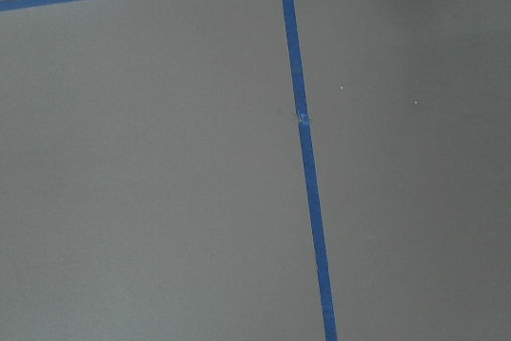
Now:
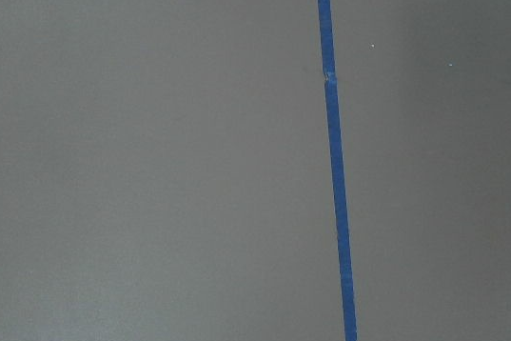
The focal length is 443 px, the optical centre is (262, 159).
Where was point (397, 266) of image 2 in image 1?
[375, 295]
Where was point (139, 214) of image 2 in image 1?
[127, 256]
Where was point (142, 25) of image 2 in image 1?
[125, 77]
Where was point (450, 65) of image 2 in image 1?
[415, 102]
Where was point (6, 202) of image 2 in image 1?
[0, 249]
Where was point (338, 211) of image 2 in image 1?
[316, 245]
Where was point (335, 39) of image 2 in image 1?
[306, 83]
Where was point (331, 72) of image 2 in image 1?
[304, 114]
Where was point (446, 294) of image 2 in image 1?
[424, 321]
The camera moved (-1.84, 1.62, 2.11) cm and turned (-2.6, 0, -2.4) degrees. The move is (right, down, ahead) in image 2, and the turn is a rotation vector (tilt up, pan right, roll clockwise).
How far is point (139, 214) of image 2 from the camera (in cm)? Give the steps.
Match in image 1: (127, 256)
Lens distortion: small
Corrected for the turn = (127, 256) rotated by (2.6, 0, 2.4) degrees = (125, 229)
Disparity in y = 229 - 214 = 15 px
Pixels from centre = 229 - 159 = 70 px
Depth = (focal length * move down - pixels from centre * move ahead) / disparity = (443 * 1.62 - 70 * 2.11) / 15 = (717.66 - 147.7) / 15 = 569.96 / 15 = 38.0 cm
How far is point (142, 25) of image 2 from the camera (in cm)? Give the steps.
Match in image 1: (125, 77)
Lens distortion: small
Corrected for the turn = (125, 77) rotated by (2.6, 0, 2.4) degrees = (128, 50)
Disparity in y = 50 - 25 = 25 px
Pixels from centre = 50 - 159 = -109 px
Depth = (focal length * move down - pixels from centre * move ahead) / disparity = (443 * 1.62 - (-109) * 2.11) / 25 = (717.66 - (-229.99)) / 25 = 947.65 / 25 = 37.9 cm
